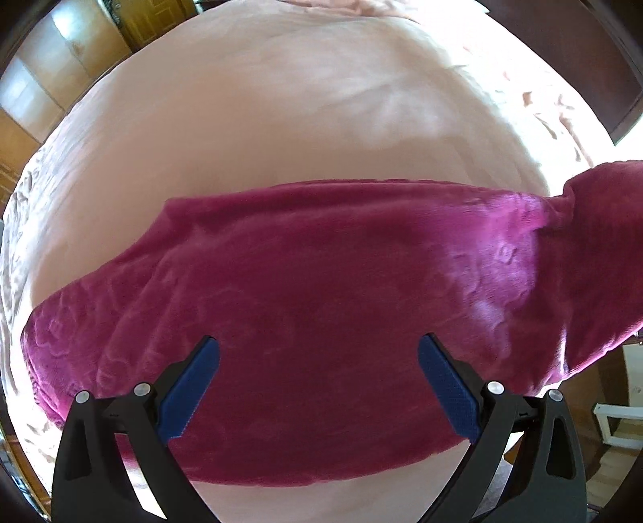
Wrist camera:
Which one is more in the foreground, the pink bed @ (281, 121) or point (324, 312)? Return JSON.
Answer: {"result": "point (324, 312)"}
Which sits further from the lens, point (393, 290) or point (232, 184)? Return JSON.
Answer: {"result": "point (232, 184)"}
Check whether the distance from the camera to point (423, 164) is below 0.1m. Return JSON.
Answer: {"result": false}
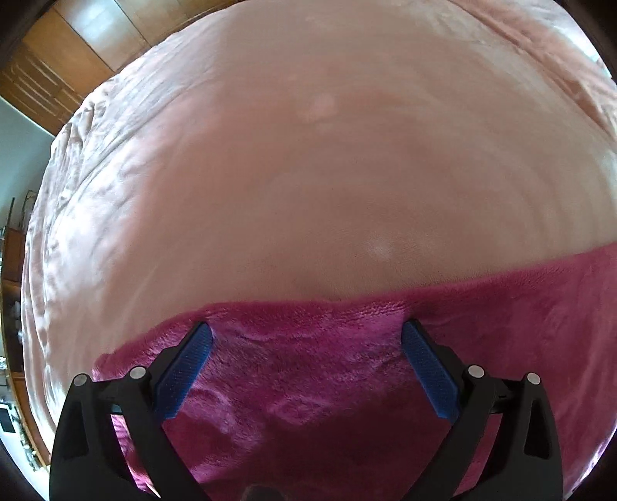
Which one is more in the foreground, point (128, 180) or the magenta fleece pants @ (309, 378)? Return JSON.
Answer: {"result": "magenta fleece pants @ (309, 378)"}
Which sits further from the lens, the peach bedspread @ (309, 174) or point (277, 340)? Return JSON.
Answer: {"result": "peach bedspread @ (309, 174)"}
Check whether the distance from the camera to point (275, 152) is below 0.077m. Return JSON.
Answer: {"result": false}
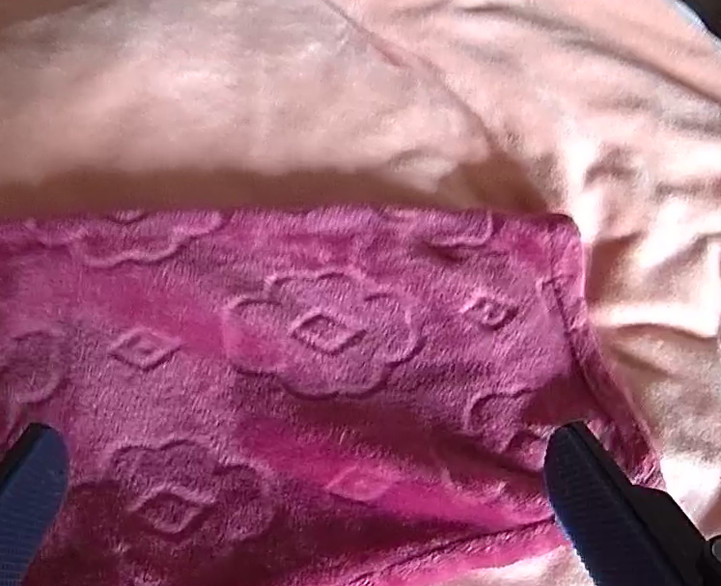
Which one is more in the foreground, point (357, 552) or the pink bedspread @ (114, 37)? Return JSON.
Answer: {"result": "point (357, 552)"}
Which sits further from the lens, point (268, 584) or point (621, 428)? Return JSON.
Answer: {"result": "point (621, 428)"}
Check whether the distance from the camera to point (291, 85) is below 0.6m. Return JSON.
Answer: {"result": true}
